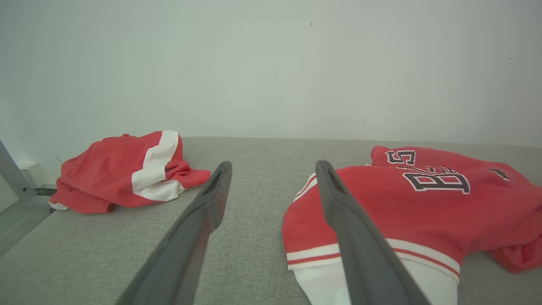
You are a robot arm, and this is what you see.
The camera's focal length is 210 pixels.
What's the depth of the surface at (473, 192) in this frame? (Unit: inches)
Around 8.4 inches.
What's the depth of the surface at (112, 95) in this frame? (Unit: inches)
Around 22.8 inches.
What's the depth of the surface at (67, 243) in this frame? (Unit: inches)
Around 8.9 inches.
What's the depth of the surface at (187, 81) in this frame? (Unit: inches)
Around 22.1 inches.
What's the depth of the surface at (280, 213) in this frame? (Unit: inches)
Around 10.0 inches.
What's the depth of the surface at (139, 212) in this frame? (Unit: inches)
Around 10.2 inches.
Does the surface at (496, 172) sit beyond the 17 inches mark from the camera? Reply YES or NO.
NO.
